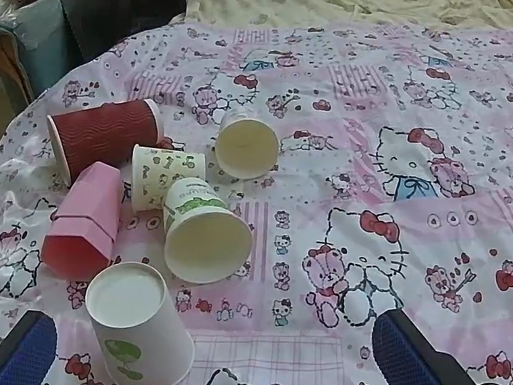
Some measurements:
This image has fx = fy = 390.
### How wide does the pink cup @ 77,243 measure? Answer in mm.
61 millimetres.

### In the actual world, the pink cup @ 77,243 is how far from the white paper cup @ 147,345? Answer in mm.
133 millimetres.

